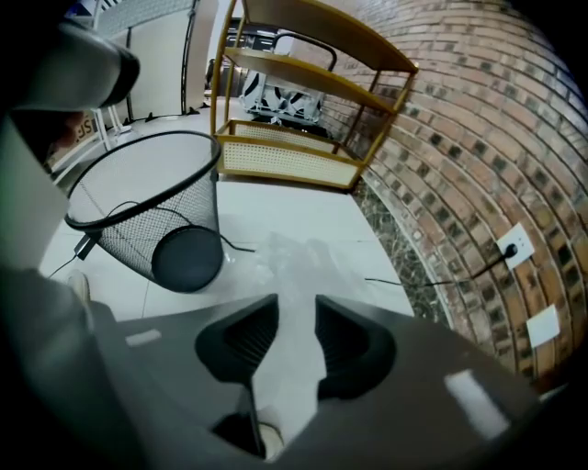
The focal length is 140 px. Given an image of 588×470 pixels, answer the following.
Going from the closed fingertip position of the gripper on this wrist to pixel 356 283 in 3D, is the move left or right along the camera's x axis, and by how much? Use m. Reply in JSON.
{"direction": "right", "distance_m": 0.195}

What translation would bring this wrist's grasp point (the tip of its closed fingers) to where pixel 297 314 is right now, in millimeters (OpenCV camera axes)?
(10, 147, 195)

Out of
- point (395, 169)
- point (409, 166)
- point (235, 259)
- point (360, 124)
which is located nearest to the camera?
point (235, 259)

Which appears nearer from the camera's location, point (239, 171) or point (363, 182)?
point (239, 171)

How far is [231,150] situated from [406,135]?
26.70 inches

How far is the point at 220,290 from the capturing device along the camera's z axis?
0.947 ft

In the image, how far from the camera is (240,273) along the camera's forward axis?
327mm

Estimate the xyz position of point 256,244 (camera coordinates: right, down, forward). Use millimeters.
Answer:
(-112, 41, 389)

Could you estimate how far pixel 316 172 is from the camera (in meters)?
0.566

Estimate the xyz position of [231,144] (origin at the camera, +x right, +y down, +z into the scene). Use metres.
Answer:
(-0.220, -0.292, 0.405)

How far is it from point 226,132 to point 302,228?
523mm

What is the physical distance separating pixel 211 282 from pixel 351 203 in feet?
2.204

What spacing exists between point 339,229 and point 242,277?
385mm

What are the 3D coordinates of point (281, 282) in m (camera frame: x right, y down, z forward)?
(-0.036, 0.132, 0.340)

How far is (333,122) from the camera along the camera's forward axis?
89.0 cm

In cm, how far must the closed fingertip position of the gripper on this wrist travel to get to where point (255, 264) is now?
26.6

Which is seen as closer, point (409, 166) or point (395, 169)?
point (409, 166)

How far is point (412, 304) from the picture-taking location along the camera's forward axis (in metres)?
0.380

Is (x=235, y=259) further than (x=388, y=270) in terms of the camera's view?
No

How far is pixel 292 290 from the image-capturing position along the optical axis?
335 millimetres

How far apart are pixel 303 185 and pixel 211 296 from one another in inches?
22.48

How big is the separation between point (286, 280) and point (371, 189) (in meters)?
0.557

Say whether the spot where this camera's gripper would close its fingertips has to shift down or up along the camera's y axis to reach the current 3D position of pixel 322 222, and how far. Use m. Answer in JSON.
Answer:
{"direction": "up", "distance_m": 0.083}

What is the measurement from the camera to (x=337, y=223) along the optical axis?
54.4 centimetres

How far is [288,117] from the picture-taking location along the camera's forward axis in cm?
101.6

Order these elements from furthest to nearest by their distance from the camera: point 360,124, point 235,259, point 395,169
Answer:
point 360,124
point 395,169
point 235,259

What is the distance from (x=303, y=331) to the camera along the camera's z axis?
279mm
